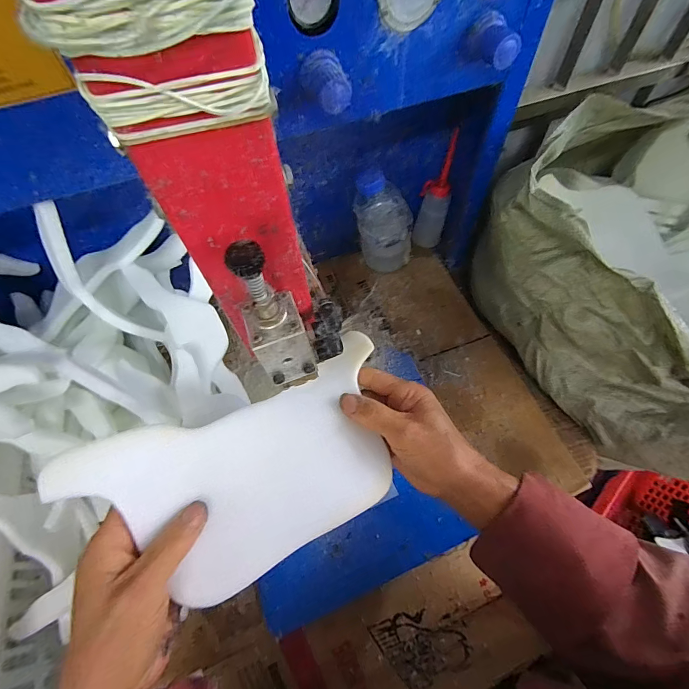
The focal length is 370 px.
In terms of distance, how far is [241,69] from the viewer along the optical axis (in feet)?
0.434

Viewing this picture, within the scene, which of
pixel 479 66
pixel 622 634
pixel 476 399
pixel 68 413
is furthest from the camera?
pixel 476 399

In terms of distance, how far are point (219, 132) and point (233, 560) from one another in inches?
10.38

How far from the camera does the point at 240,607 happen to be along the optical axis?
16.44 inches

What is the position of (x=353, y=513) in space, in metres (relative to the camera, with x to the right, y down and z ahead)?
(0.007, 0.132, 0.286)

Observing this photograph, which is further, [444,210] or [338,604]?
[444,210]

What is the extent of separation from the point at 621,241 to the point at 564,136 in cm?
20.6

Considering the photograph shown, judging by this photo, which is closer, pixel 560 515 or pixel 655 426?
pixel 560 515

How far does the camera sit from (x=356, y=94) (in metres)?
0.342

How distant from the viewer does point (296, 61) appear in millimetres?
304

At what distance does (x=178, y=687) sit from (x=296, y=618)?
0.603ft

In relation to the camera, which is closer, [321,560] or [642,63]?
[321,560]

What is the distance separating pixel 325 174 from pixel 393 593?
557mm

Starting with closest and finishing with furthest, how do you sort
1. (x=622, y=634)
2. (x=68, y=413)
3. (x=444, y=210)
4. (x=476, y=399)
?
(x=622, y=634), (x=68, y=413), (x=476, y=399), (x=444, y=210)

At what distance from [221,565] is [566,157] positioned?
2.759ft

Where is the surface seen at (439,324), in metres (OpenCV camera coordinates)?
(0.152, -0.033, 0.589)

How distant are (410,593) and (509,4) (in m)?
0.619

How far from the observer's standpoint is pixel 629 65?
0.625 meters

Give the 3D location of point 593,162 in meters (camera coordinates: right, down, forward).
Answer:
(0.460, -0.337, 0.680)

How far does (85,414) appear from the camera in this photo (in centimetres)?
41.4

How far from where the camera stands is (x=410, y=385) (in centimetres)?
32.5

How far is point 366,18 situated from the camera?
30.0 cm

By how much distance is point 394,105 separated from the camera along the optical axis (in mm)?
366
